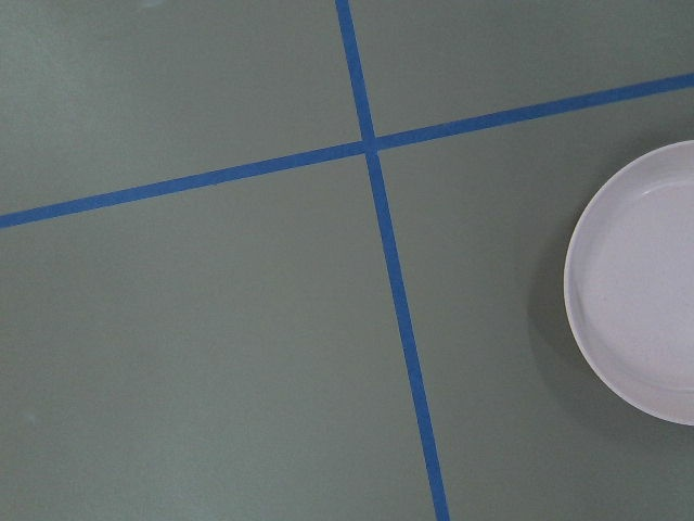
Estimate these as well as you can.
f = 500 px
Quick check: how far is the spot at pixel (632, 29) from the spot at pixel (350, 207) in inches?
Answer: 9.7
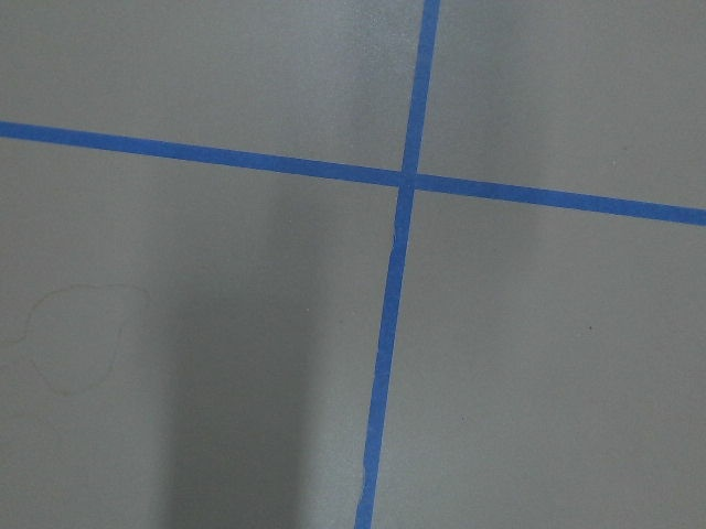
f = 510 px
Quick check: how far is the spot at pixel (168, 401) from the spot at pixel (670, 450) in inches?
Answer: 12.5
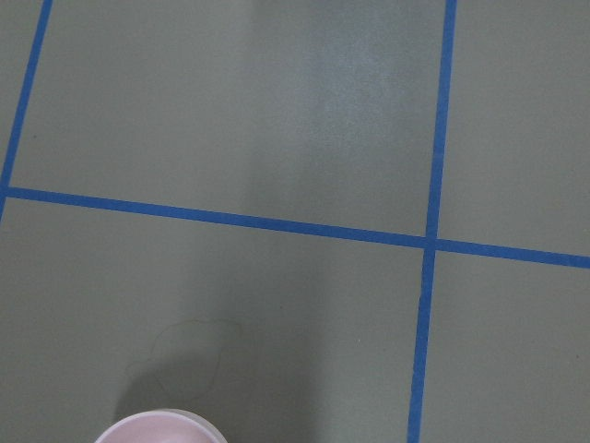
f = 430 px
Quick check: how far is the spot at pixel (508, 387) from the spot at pixel (532, 20) in inches?
Answer: 12.8
